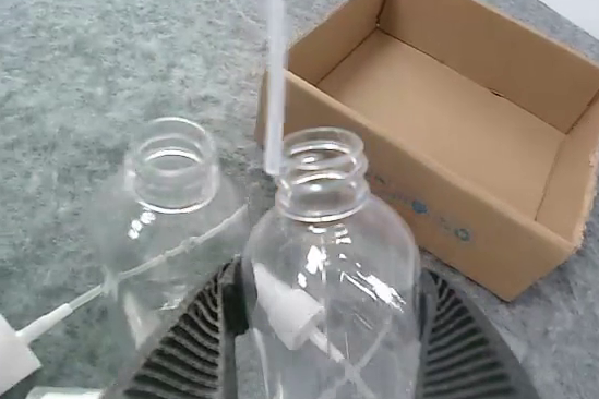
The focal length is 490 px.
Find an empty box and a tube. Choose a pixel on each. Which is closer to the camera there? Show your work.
Empty box: pixel (432, 207), depth: about 21.6 cm
Tube: pixel (271, 33), depth: about 31.2 cm
Depths: 21.6 < 31.2
Answer: empty box
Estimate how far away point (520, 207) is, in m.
0.276
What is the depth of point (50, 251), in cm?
20.2
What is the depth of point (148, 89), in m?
0.264
